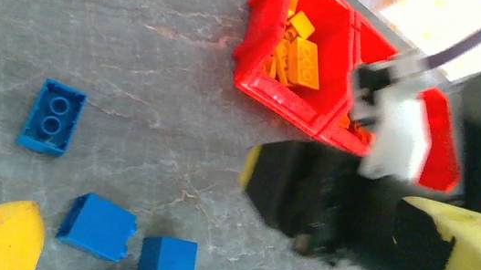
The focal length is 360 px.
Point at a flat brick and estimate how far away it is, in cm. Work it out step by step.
Pixel: (52, 117)
Endpoints: (38, 152), (66, 85)
Span in pixels = sqrt((66 - 38)^2 + (152 - 85)^2) = 73 px
True span ≈ 5.1 cm
Distance from the camera = focal length * true span / span in pixels = 360 * 5.1 / 73 = 25.2 cm
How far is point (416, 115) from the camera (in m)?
0.214
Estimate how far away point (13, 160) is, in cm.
25.1
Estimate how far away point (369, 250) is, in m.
0.185
